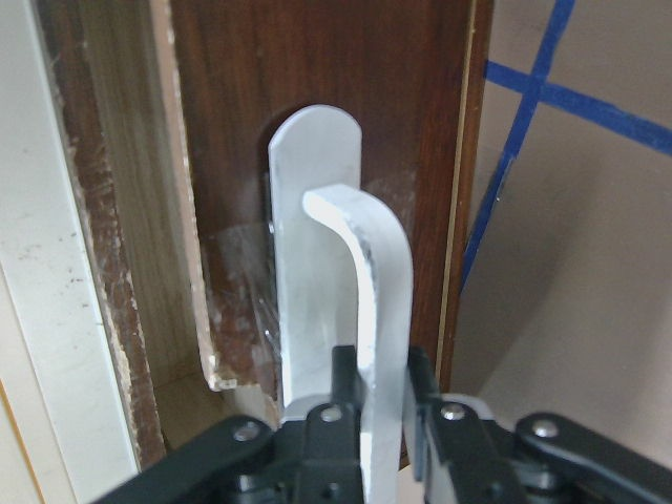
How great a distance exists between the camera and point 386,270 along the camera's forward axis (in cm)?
11.9

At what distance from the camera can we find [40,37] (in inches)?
6.03

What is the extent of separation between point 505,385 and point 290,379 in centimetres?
20.6

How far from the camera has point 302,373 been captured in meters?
0.150

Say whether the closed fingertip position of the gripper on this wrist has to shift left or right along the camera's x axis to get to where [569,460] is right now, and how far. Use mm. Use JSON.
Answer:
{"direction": "right", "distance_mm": 32}

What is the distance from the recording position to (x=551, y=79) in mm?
237

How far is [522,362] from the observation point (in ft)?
0.969

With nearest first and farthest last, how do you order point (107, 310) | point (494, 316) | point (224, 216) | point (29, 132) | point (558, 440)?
point (558, 440) < point (224, 216) < point (29, 132) < point (107, 310) < point (494, 316)

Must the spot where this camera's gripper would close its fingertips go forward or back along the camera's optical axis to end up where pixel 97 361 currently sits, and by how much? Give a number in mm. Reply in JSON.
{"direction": "forward", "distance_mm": 42}

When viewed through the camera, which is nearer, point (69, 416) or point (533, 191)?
point (69, 416)

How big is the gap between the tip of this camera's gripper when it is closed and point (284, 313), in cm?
4.0

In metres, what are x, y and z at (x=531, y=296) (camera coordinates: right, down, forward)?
(0.106, 0.026, 0.277)

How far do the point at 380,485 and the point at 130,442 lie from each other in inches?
5.25

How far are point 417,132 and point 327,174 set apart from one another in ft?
0.240

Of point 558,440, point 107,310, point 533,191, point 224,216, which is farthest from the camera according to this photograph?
point 533,191

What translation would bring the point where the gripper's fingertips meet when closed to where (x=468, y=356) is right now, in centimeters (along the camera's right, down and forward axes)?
(7.3, 3.3, 17.2)

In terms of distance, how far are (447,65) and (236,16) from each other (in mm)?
135

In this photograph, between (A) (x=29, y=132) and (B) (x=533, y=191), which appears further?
(B) (x=533, y=191)

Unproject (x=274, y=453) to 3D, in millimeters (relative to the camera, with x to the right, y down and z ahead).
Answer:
(-15, 43, 105)

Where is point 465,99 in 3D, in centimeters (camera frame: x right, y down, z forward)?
(6.4, -8.0, 26.0)

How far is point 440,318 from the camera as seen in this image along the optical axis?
0.315m

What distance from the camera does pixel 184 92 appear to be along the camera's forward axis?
117 millimetres

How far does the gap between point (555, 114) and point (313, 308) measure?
16.9 centimetres

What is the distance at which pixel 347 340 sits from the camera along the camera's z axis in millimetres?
155

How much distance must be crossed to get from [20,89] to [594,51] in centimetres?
22.7

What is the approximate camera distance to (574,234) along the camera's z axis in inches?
9.71

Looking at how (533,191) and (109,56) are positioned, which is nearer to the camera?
(109,56)
